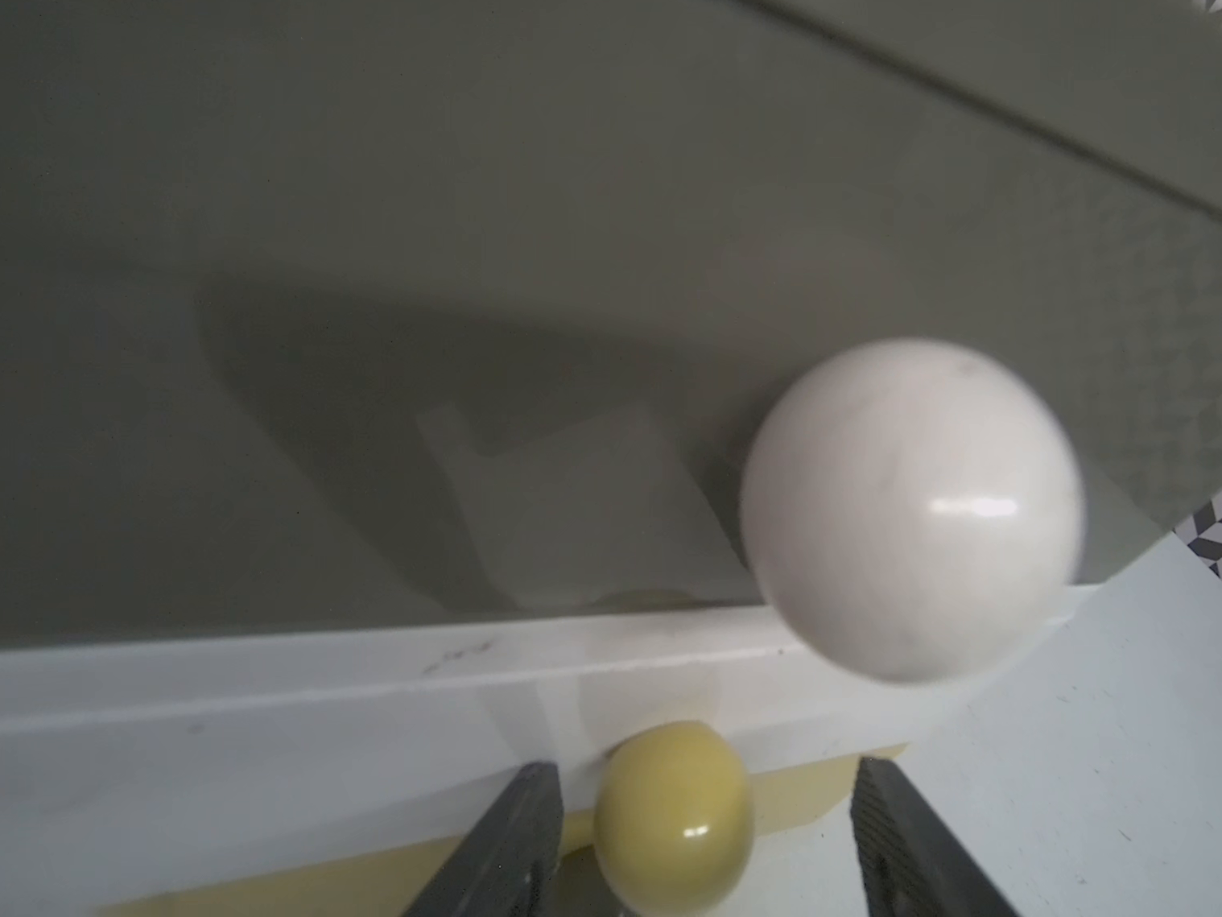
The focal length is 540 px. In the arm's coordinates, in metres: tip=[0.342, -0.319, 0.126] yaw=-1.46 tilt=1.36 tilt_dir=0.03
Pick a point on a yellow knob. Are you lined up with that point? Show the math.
Yellow knob: at (674, 818)
Spot straight below the gripper: (681, 774)
Gap right in the image ≈ -0.001 m
Gap up in the image ≈ -0.006 m
Image right, in the arm's axes = (cos(yaw), sin(yaw)) = (cos(-1.46), sin(-1.46)) = (0.111, -0.994)
Image up, in the arm's axes = (-sin(yaw), cos(yaw)) = (0.994, 0.111)
Move = gap right × image right + gap up × image up = -0.001 × (0.111, -0.994) + (-0.006) × (0.994, 0.111) = (-0.006, 0.000) m
Goal = tip + move = (0.342, -0.319) + (-0.006, 0.000) = (0.336, -0.319) m
Distance to move = √((-0.006)² + 0.000²) = 0.006 m
Lined up (within 0.02 m)? 0.006 < 0.02, so yes
